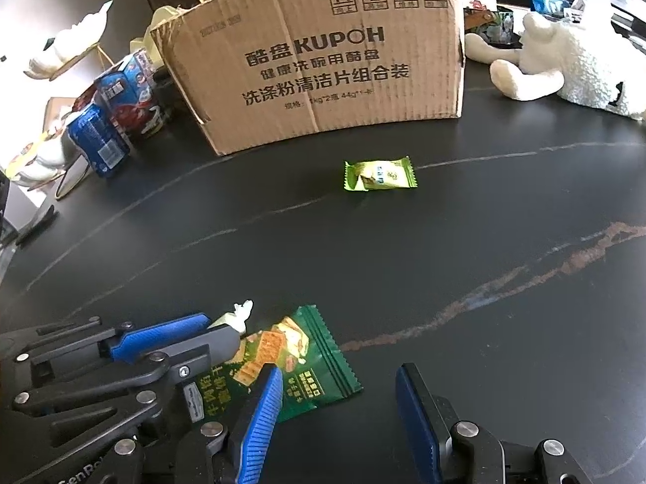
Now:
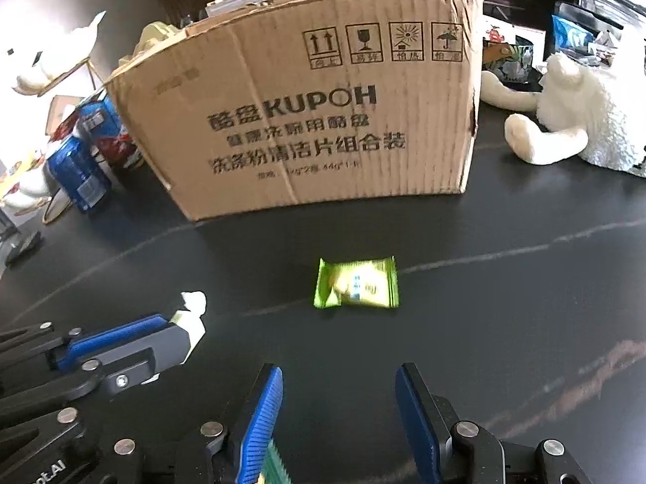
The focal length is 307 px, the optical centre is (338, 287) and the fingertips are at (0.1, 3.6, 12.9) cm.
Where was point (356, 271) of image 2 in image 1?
[378, 164]
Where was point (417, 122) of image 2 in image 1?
[417, 56]
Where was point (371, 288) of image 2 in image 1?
[392, 175]
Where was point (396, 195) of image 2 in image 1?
[403, 120]
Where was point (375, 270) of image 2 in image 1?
[394, 165]
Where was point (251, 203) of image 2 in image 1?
[278, 133]
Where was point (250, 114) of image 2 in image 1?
[282, 51]
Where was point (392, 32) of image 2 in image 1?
out of view
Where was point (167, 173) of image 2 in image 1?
[203, 109]
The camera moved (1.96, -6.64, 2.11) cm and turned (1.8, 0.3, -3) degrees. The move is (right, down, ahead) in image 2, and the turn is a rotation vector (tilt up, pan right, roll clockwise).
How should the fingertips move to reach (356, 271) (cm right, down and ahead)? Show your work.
Match in image 1: (378, 164)
Lens distortion: too large to triangulate
Depth by eye ≈ 17.6 cm
Right of the camera = (x − centre x) × depth ÷ focal length = (356 − 338) × 17.6 ÷ 307 = 1.0 cm
Down from the camera = (y − centre y) × depth ÷ focal length = (271 − 287) × 17.6 ÷ 307 = -0.9 cm
Offset = (right, down, depth) − fingertips = (1.0, -0.9, 17.6) − (0.1, 3.6, 12.9) = (0.9, -4.5, 4.7) cm
Between the fingers? no
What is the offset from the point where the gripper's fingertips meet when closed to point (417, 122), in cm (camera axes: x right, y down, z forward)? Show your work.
Match in image 1: (417, 56)
Lens distortion: too large to triangulate
Depth by eye ≈ 16.0 cm
Right of the camera ≈ 4.7 cm
Down from the camera ≈ -9.9 cm
Offset = (right, down, depth) − fingertips = (4.7, -9.9, 16.0) − (0.1, 3.6, 12.9) = (4.6, -13.5, 3.1) cm
Between the fingers? no
